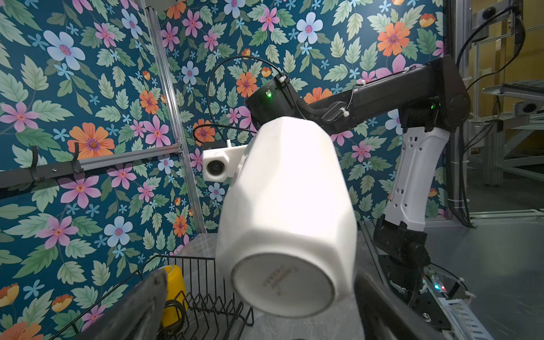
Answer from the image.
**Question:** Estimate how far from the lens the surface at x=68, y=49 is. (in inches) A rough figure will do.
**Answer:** About 21 in.

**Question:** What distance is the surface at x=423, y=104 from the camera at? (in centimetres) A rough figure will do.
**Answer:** I'd say 35 cm.

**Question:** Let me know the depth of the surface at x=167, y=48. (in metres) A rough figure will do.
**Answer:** Its depth is about 0.82 m.

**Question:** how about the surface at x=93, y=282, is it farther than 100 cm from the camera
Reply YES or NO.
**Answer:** NO

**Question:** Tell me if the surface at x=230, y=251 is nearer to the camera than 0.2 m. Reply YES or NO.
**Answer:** YES

